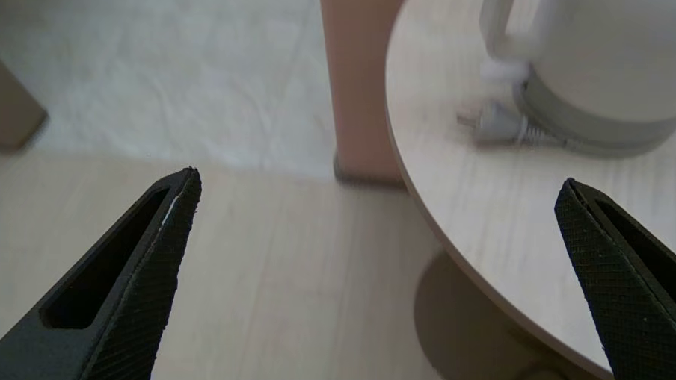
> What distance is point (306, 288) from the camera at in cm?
116.8
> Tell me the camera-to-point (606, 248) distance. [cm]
10.1
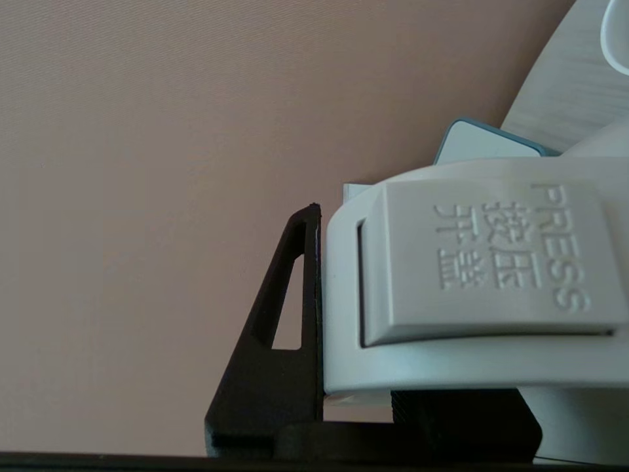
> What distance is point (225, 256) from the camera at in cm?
43.0
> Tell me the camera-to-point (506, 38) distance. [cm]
41.2
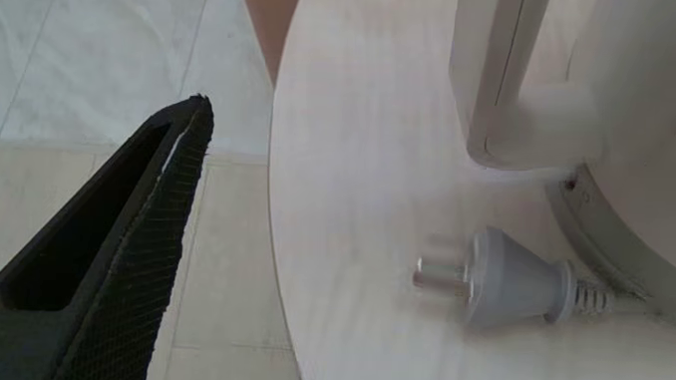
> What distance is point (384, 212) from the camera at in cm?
27.2
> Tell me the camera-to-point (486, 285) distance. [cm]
23.3
